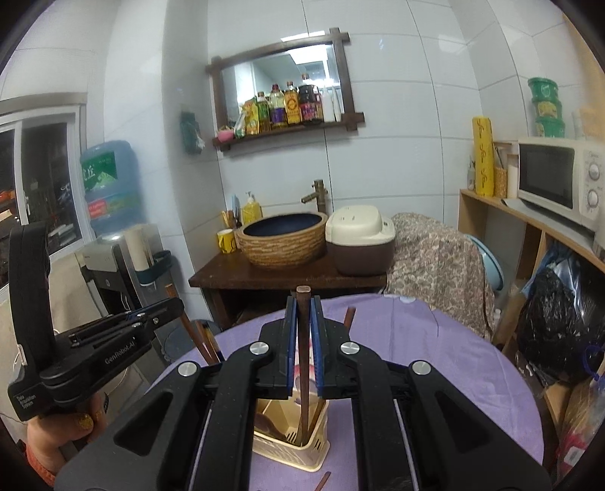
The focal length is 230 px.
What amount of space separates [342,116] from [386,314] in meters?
0.87

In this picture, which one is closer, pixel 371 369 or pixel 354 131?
pixel 371 369

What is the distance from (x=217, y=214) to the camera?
3.815ft

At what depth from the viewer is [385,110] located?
0.94 m

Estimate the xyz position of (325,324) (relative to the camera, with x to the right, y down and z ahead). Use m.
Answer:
(0.010, 0.034, 0.094)

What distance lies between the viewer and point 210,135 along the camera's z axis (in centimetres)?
108.5

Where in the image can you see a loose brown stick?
[323,480]

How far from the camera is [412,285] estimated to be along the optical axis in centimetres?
70.5

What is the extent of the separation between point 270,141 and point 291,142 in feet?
0.36

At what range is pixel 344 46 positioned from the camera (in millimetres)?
837

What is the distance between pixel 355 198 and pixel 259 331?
82.4cm

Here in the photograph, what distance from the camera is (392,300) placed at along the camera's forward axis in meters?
0.56

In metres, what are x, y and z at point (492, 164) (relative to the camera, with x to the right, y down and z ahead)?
(0.840, -0.355, 0.725)

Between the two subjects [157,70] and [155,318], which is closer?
[155,318]

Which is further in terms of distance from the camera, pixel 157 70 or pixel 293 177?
pixel 293 177

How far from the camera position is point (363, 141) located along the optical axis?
101.6 centimetres

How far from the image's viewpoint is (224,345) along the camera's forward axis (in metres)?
0.51

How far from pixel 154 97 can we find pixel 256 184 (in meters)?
0.70
